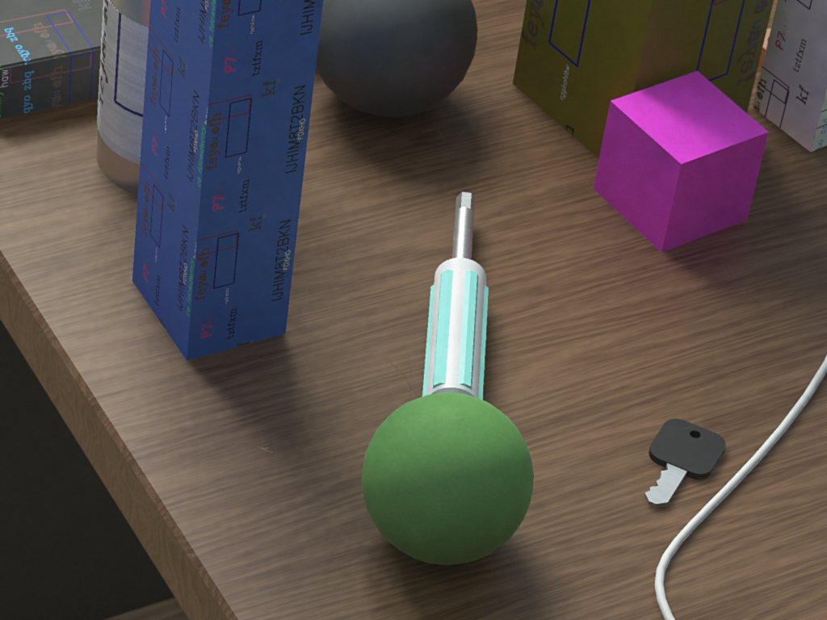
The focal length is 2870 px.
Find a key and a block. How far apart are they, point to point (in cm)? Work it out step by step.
Key: at (682, 457), depth ≈ 100.5 cm
Block: at (679, 161), depth ≈ 106.8 cm
Difference across the image ≈ 10.7 cm
Depth difference = 106.8 − 100.5 = 6.3 cm
Distance = √(difference across the image² + depth difference²) = √(10.7² + 6.3²) = 12.4 cm
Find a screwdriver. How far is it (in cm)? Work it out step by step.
Location: (458, 315)
Opposite edges: (431, 293), (488, 297)
Span in pixels = √((488 − 431)² + (297 − 293)²) = 57 px
Actual span ≈ 2.1 cm
Distance from the camera = focal length × actual span ÷ span in pixels = 2870 × 2.1 ÷ 57 = 105.7 cm
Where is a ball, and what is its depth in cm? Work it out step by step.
Location: (447, 479)
Opposite edges: (409, 555), (486, 402)
Span in pixels = √((486 − 409)² + (555 − 402)²) = 171 px
Actual span ≈ 5.6 cm
Distance from the camera = focal length × actual span ÷ span in pixels = 2870 × 5.6 ÷ 171 = 94.0 cm
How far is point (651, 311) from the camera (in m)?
1.07
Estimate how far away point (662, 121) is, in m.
1.08
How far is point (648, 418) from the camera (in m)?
1.02
